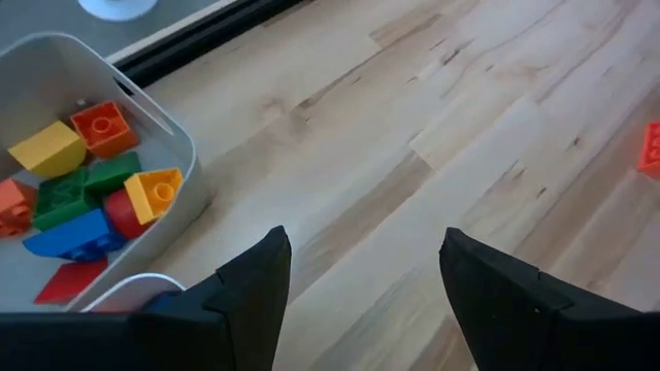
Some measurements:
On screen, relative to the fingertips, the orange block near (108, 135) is higher.
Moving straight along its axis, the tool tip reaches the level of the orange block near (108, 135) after 154 millimetres.
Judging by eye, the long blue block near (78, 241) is 218 millimetres from the camera.
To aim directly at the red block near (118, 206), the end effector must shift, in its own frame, down.
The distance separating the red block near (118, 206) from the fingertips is 205 millimetres.
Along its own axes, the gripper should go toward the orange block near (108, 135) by 182 millimetres to the left and 7 millimetres up.
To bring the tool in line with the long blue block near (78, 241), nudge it left.
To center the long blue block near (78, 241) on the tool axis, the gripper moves 178 millimetres to the left and 52 millimetres down.
